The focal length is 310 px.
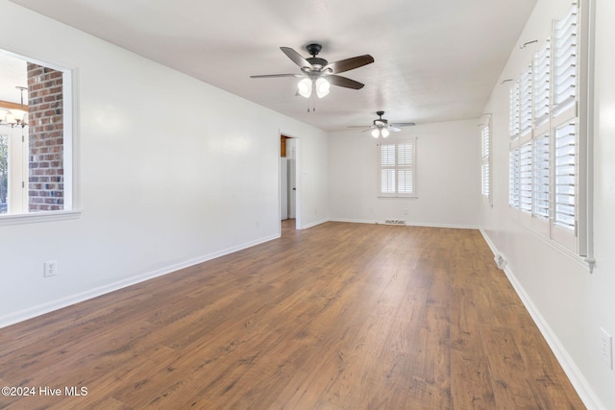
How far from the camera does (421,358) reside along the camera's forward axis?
1952 millimetres

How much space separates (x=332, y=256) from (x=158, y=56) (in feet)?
11.3

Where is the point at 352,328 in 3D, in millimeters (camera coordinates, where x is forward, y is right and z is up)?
(2363, 345, -956)

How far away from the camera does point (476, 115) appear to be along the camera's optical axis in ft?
22.0

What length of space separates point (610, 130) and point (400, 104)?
4.55m

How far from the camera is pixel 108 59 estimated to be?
3127 mm

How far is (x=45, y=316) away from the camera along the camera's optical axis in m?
2.61

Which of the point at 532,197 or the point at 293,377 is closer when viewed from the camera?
the point at 293,377

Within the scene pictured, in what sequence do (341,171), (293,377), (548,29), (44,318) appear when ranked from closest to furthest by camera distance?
1. (293,377)
2. (548,29)
3. (44,318)
4. (341,171)

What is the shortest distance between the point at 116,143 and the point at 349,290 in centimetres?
290

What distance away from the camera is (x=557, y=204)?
6.15 feet

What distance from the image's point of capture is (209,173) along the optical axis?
177 inches

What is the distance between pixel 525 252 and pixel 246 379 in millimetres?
2659

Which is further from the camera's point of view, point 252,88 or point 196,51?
point 252,88

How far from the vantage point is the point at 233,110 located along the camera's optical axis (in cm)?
498

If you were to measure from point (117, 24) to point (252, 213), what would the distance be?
332 cm

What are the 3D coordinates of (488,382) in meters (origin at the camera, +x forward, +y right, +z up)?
(1.71, 1.01, -0.99)

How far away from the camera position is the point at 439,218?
25.1 ft

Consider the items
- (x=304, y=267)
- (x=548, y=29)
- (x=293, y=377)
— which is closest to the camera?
(x=293, y=377)

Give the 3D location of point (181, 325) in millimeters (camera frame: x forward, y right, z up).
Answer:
(2416, -997, -955)

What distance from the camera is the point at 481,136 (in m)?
6.32

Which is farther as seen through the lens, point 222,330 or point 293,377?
point 222,330

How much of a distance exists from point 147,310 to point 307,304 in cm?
142
